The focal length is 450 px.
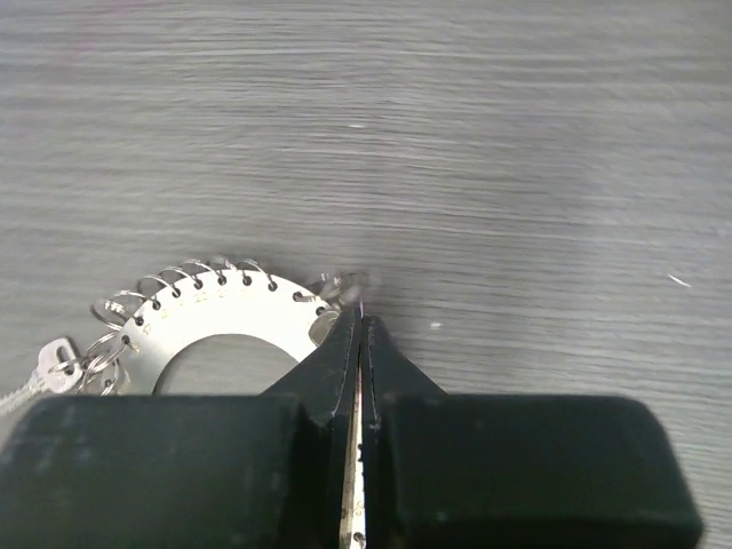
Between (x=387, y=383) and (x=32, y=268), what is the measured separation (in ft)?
0.69

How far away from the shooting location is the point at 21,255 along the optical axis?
215 mm

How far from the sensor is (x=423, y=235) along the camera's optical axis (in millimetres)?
187

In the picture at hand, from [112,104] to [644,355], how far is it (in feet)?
0.84

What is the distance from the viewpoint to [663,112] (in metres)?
0.17

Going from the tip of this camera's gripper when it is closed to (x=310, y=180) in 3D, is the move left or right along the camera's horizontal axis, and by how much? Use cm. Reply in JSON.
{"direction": "left", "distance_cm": 2.2}

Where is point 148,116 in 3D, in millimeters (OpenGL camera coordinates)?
(-102, 73, -207)

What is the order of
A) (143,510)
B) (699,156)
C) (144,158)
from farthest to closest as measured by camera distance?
(144,158)
(699,156)
(143,510)

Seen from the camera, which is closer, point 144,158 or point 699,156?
point 699,156

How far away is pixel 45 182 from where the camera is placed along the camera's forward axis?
0.21 m

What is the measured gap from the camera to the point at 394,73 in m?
0.19

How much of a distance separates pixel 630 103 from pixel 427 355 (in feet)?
0.42

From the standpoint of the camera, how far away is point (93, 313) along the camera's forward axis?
0.685ft

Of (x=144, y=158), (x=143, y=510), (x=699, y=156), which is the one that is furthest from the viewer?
(x=144, y=158)

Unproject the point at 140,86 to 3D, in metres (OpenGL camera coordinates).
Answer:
(-0.107, 0.088, -0.208)

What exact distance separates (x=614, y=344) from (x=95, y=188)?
23.9cm

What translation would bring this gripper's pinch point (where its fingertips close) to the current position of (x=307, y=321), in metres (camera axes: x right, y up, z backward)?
(-0.023, -0.002, -0.041)

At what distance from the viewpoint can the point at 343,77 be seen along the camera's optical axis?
0.19 m

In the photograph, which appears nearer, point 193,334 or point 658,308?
point 658,308

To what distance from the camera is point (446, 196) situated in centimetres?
18.6

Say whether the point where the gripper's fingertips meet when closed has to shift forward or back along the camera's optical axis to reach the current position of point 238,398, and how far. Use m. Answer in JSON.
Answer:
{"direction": "back", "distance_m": 0.115}

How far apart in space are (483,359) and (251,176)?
0.13 metres

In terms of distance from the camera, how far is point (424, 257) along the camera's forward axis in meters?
0.19

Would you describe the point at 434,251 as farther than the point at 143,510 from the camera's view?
Yes

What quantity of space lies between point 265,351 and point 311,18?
0.486 feet

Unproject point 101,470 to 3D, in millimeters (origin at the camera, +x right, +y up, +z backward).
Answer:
(-18, -14, -31)

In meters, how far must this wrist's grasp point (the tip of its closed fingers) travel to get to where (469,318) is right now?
0.06
